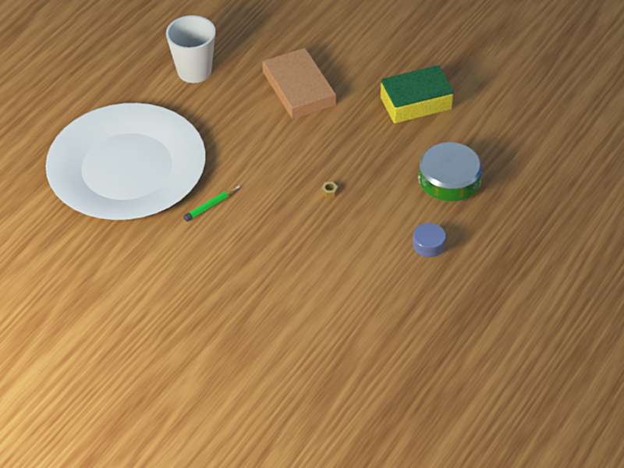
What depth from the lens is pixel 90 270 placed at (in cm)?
187.0

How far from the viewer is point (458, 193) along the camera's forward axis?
1923 mm

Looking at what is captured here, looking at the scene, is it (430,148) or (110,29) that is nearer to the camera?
(430,148)

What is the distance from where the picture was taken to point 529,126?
2.03m

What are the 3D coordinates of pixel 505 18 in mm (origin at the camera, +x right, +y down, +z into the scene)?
(293, -327, 2177)

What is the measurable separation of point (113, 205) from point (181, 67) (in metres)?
0.26

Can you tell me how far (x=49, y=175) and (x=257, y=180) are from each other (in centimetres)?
28.3

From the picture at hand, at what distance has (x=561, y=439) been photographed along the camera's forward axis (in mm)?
1698

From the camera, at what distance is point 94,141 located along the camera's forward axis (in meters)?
2.01

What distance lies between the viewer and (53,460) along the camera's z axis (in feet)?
5.53

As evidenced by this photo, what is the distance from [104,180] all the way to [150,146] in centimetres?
8.7

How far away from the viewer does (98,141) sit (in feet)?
6.60

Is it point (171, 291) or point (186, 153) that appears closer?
point (171, 291)

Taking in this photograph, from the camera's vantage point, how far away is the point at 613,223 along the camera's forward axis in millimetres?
1913

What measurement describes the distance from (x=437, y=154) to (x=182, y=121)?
0.36 metres

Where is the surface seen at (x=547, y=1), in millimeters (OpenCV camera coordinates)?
(360, -356, 2201)
